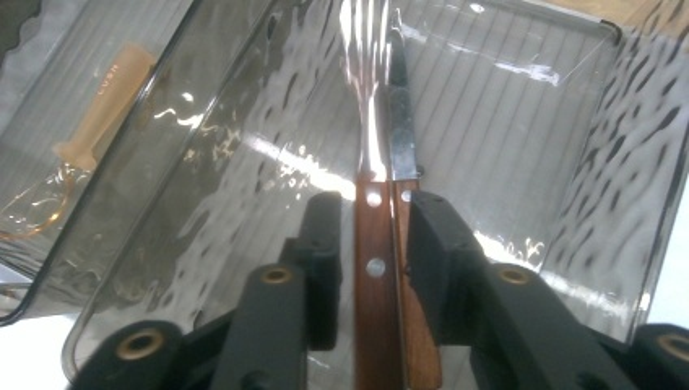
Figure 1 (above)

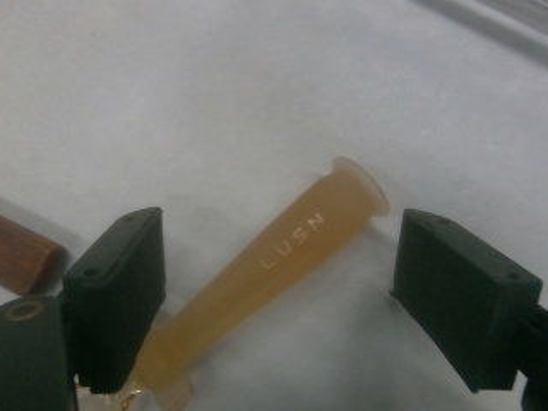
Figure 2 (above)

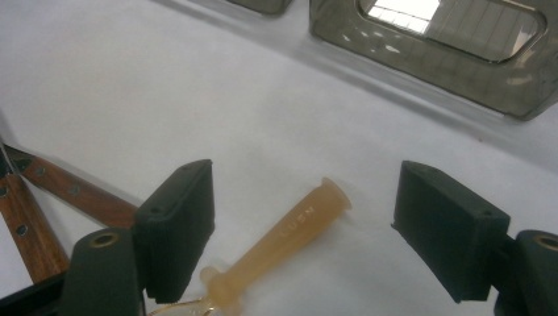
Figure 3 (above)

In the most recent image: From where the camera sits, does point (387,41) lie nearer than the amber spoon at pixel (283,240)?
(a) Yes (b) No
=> b
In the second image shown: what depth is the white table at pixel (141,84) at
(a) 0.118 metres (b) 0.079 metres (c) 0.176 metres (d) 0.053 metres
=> a
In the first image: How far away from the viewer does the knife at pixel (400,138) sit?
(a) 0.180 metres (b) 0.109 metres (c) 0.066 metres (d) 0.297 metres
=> a
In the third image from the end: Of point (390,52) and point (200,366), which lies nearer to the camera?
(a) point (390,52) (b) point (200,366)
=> b
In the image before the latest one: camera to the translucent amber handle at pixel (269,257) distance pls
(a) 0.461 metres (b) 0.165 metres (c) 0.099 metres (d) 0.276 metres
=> c
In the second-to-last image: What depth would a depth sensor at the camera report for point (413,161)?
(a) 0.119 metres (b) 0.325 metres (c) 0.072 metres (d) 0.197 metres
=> a
